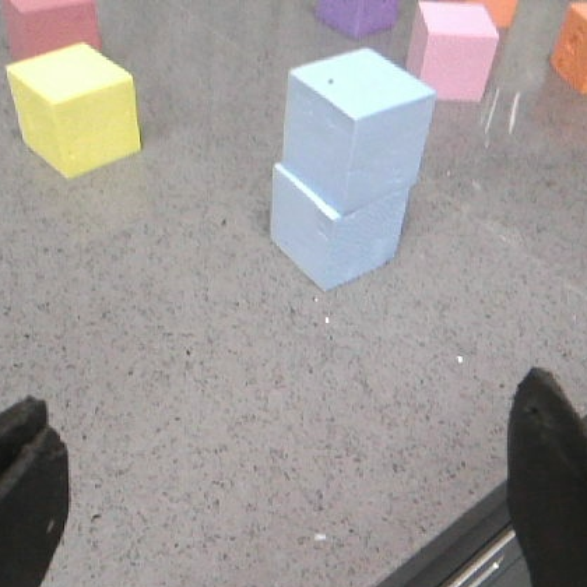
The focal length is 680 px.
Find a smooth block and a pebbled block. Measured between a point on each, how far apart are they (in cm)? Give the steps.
Smooth block: at (357, 112), depth ≈ 34.7 cm
Pebbled block: at (336, 248), depth ≈ 40.4 cm
Gap in the image plane ≈ 6.4 cm
Depth gap = 40.4 - 34.7 = 5.7 cm
Straight-line distance = √(gap in the image plane² + depth gap²) = √(6.4² + 5.7²) = 8.6 cm
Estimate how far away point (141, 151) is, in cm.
51.8
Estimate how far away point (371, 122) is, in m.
0.35
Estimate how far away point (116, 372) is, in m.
0.37
